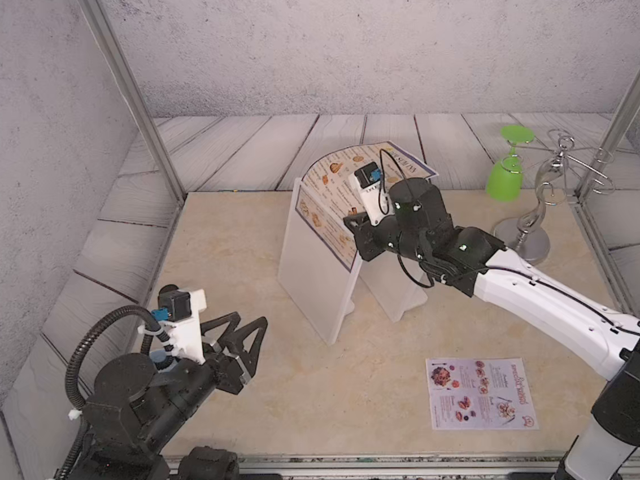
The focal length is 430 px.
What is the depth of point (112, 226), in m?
0.95
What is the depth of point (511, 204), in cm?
101.6
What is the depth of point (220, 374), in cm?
52.7
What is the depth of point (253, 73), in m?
1.00
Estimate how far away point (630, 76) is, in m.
1.00
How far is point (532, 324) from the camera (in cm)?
52.1
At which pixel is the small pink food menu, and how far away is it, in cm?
(483, 393), 87.0 cm
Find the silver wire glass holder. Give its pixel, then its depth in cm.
(573, 170), 91.0 cm
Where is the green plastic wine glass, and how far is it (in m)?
(504, 176), 1.024 m
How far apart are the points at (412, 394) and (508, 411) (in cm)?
19.2
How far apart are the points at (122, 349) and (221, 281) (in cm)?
26.1
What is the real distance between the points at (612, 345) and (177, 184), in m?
1.14
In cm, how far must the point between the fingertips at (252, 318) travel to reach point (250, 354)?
6.1
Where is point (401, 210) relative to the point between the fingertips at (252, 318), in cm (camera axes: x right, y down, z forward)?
21.3, -15.6, -4.5
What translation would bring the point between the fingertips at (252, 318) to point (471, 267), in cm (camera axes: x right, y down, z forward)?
29.6, -8.2, -8.5
